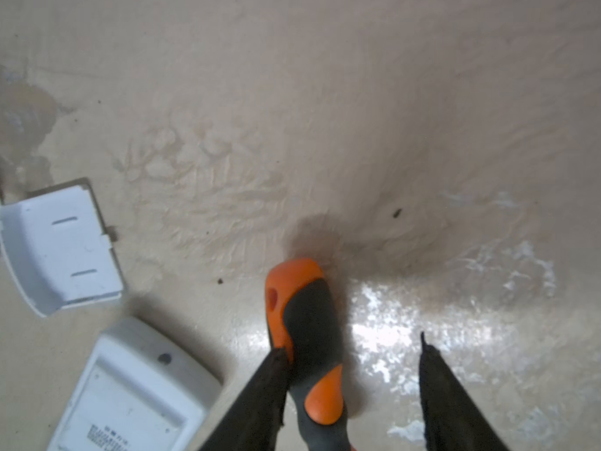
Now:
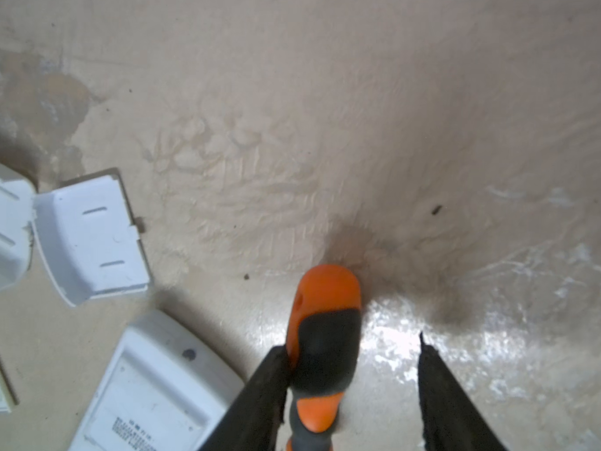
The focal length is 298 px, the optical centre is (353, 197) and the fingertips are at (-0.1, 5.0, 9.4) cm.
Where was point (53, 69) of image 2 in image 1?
[17, 79]
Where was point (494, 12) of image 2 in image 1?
[443, 33]
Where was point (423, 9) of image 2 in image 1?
[379, 29]
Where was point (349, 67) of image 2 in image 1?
[313, 82]
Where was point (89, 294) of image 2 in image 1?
[60, 304]
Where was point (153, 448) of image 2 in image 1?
out of view
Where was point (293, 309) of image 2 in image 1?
[264, 311]
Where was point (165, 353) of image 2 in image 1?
[140, 359]
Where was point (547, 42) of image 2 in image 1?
[490, 61]
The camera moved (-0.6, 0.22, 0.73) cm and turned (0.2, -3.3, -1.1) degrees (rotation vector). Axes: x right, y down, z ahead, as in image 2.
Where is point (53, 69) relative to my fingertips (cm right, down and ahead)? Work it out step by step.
Match in image 1: (17, 79)
Lens distortion: small
With the camera's turn undone = (17, 79) rotated by (-0.2, 3.3, 1.1) degrees = (56, 81)
Shift in y = 81 − 69 = 12 px
Pixels from centre = 81 − 197 = -116 px
Depth = (focal length × move down − pixels from centre × move ahead) / shift = (298 × 0.22 − (-116) × 0.73) / 12 = (65.56 − (-84.68)) / 12 = 150.24 / 12 = 12.5 cm
Right of the camera ≈ -12.6 cm
Down from the camera ≈ -5.1 cm
Offset = (right, down, depth) − fingertips = (-12.6, -5.1, 12.5) − (-0.1, 5.0, 9.4) = (-12.5, -10.1, 3.1) cm
Would closing now pinch that exact spot? no
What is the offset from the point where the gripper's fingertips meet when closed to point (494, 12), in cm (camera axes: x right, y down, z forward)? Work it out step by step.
Match in image 1: (443, 33)
Lens distortion: small
With the camera's turn undone = (443, 33) rotated by (-0.2, 3.3, 1.1) degrees = (465, 33)
Shift in x = 465 − 494 = -29 px
Pixels from centre = 465 − 353 = 112 px
Depth = (focal length × move right − pixels from centre × move ahead) / shift = (298 × (-0.6) − 112 × 0.73) / (-29) = (-178.8 − 81.76) / (-29) = -260.56 / (-29) = 9.0 cm
Right of the camera ≈ 4.3 cm
Down from the camera ≈ -5.2 cm
Offset = (right, down, depth) − fingertips = (4.3, -5.2, 9.0) − (-0.1, 5.0, 9.4) = (4.4, -10.2, -0.4) cm
Would closing now pinch that exact spot? no
